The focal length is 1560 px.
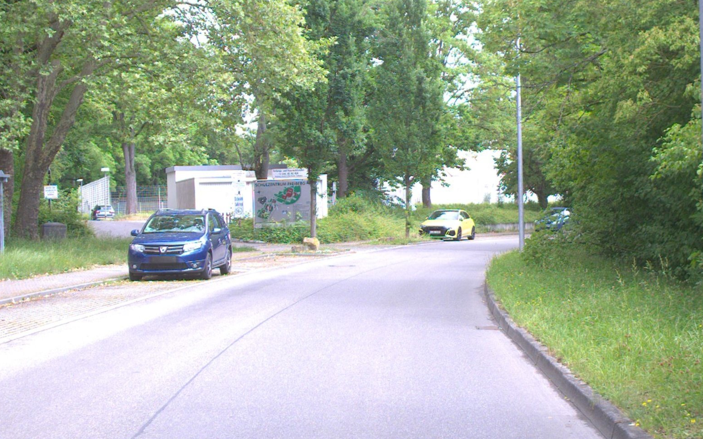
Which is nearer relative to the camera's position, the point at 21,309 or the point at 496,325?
the point at 496,325

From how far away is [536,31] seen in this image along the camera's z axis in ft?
81.5

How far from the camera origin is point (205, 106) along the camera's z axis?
163ft

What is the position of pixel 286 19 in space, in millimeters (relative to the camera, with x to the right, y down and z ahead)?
(-1768, -5449, 42700)

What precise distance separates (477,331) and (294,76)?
84.9 ft

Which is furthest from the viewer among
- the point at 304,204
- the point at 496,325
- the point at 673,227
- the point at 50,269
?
the point at 304,204

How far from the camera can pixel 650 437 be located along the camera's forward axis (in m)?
9.91

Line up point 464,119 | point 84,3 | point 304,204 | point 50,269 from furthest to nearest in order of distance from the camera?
1. point 464,119
2. point 304,204
3. point 84,3
4. point 50,269

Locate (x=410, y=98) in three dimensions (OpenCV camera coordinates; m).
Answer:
(2.47, -5.06, 65.82)

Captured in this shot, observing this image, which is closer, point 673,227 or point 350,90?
point 673,227

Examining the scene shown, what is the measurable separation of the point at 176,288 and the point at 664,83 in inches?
470

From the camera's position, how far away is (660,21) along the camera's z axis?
69.1ft

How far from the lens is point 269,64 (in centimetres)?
4666

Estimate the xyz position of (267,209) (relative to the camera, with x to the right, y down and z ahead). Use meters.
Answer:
(-4.18, -0.47, 77.57)

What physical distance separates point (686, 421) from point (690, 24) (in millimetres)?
10592

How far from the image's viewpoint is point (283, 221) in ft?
215

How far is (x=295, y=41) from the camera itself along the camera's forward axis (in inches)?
1693

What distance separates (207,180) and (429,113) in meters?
15.5

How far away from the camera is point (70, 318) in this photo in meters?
21.9

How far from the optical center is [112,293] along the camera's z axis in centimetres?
2833

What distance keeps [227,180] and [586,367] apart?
6393cm

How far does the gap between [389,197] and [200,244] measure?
153 feet

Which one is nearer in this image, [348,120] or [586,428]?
[586,428]
